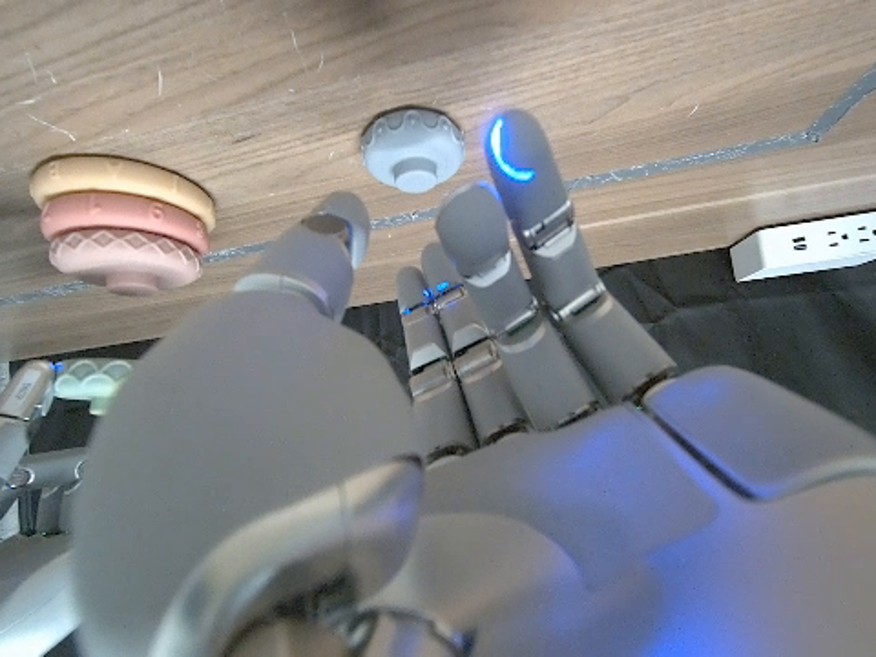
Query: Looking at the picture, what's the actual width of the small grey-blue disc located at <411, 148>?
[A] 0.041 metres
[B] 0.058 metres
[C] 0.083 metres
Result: B
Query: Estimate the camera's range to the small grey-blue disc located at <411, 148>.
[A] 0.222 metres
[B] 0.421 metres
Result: A
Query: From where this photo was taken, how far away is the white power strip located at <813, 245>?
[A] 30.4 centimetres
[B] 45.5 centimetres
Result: B
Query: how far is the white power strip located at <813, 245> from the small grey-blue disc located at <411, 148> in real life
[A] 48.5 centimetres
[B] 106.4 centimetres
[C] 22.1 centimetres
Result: A
